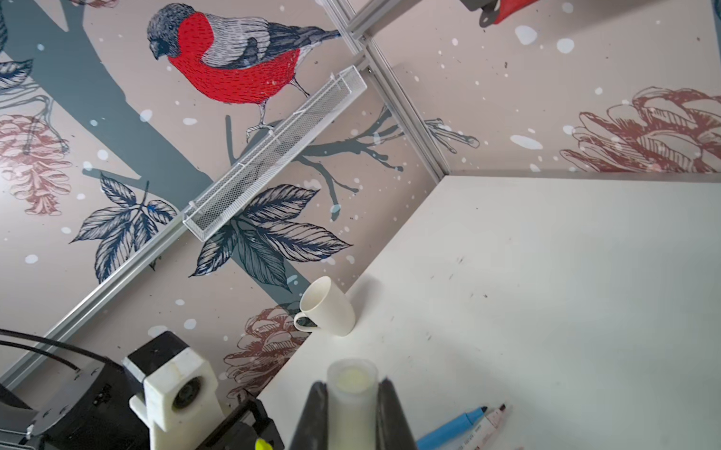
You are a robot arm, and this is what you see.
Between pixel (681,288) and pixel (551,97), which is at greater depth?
Pixel (551,97)
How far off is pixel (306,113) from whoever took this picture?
68.0 cm
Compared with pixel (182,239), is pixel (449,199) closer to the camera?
Nope
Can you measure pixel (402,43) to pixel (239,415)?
70.1 cm
